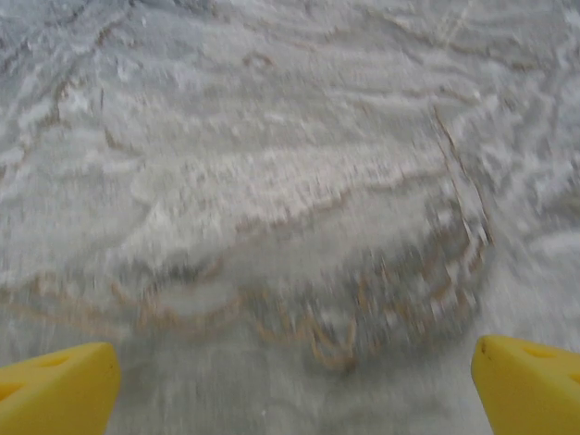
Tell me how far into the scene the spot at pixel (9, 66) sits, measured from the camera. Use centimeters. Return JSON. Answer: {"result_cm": 16.1}
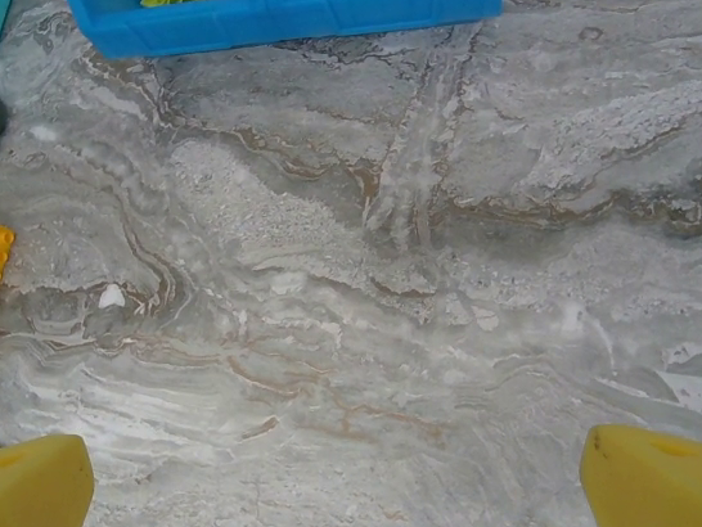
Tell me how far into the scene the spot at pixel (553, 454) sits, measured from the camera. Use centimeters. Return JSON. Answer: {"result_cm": 26.4}
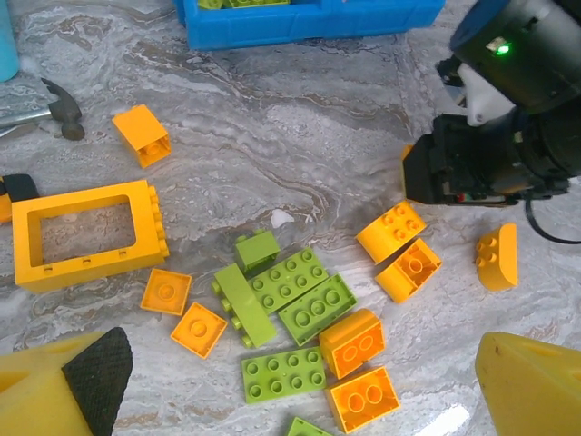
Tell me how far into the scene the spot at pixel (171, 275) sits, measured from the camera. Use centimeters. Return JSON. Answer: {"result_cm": 28.4}
